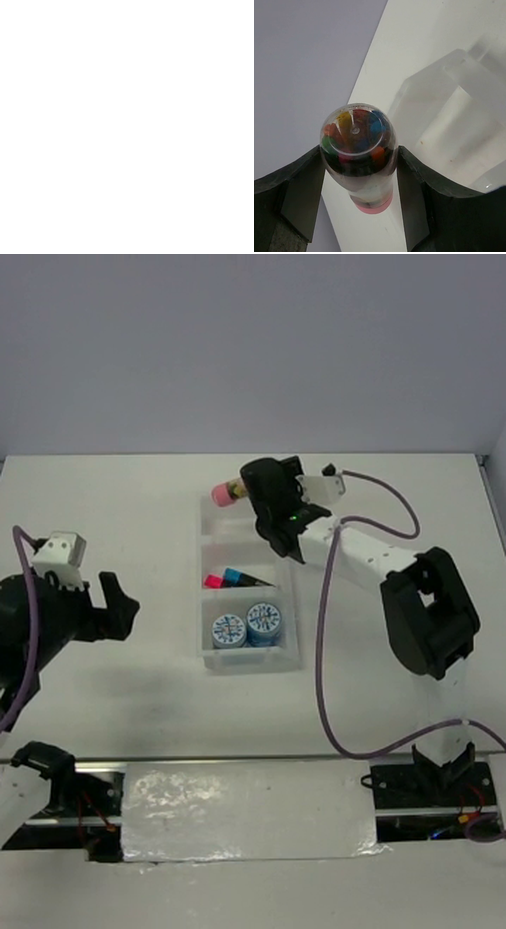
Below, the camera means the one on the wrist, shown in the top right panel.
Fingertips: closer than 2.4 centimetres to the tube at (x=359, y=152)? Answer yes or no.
no
